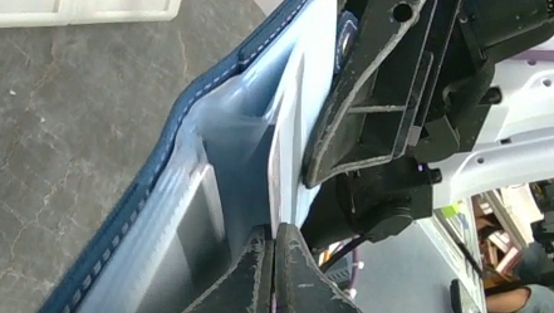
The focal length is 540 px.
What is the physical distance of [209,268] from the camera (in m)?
0.13

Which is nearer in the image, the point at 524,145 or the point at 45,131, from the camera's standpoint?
the point at 45,131

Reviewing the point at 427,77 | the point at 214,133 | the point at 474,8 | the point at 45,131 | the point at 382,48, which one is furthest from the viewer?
the point at 45,131

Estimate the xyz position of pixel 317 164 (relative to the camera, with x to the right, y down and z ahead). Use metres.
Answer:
(0.013, 0.003, 0.180)

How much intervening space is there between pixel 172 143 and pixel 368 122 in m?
0.14

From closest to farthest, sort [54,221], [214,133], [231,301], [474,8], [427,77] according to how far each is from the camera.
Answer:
[231,301] → [214,133] → [427,77] → [474,8] → [54,221]

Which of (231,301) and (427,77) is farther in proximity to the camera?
(427,77)

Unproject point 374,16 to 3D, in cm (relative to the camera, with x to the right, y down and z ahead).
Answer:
(3.8, -5.3, 20.9)

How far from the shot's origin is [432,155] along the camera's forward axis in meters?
0.37

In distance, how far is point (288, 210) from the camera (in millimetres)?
162

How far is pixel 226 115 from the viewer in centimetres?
12.5

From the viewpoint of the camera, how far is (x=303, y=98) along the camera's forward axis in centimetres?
16.6

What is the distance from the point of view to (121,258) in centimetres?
9.6

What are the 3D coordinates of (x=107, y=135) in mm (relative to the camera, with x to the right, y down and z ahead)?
(-120, -15, 386)

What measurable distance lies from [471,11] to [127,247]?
260 millimetres

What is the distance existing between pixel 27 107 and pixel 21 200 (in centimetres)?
6.3

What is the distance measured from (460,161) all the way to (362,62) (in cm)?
26.7

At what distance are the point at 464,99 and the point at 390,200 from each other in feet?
0.44

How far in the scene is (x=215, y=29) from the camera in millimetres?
578

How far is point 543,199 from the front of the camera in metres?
1.42

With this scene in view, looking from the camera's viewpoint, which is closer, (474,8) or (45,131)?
(474,8)

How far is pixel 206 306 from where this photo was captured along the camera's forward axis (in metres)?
0.09

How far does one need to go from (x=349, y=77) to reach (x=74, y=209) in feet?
0.71
